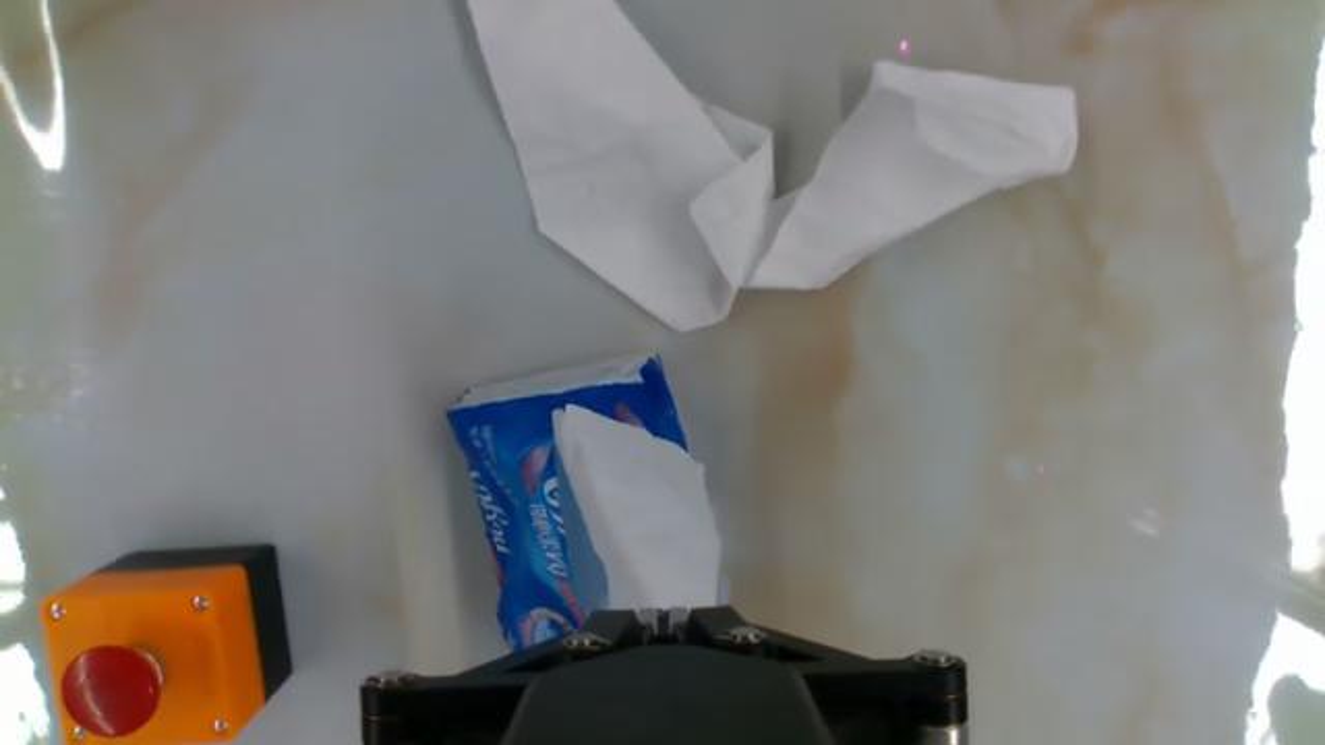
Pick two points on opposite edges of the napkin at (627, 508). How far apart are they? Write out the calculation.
True size ~ 5.1 cm
Endpoints: (584, 519), (705, 491)
Apparent size = sqrt((705 - 584)**2 + (519 - 491)**2) = 124 px
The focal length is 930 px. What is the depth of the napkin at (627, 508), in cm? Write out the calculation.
Depth = focal length * true size / apparent size = 930 * 5.1 / 124 = 38.2 cm
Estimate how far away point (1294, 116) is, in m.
0.424
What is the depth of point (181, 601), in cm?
40.6
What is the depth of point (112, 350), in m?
0.453
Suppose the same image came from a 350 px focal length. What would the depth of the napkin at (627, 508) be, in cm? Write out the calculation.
Depth = focal length * true size / apparent size = 350 * 5.1 / 124 = 14.4 cm
